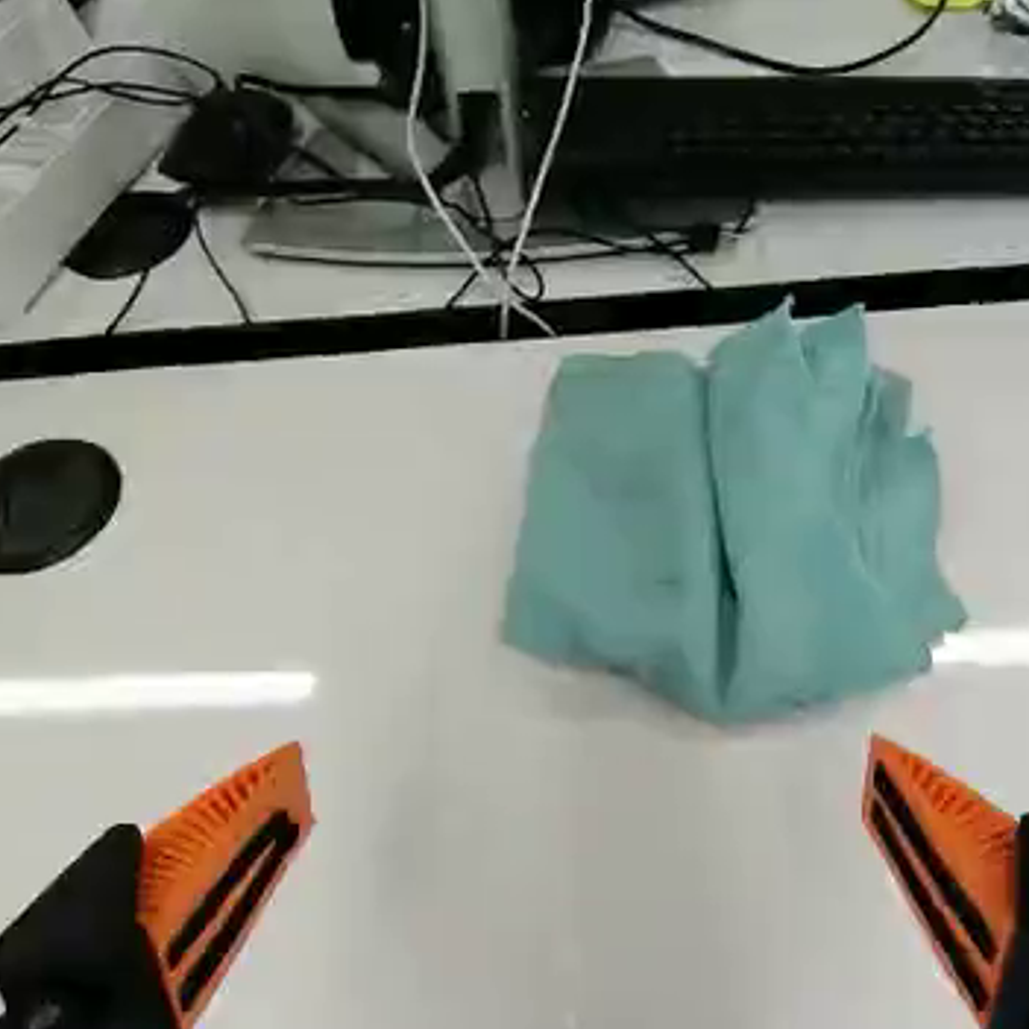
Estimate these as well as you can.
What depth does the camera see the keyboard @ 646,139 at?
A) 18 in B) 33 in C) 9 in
A)
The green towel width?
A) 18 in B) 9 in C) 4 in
B)
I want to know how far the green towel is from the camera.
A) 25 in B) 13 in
B)
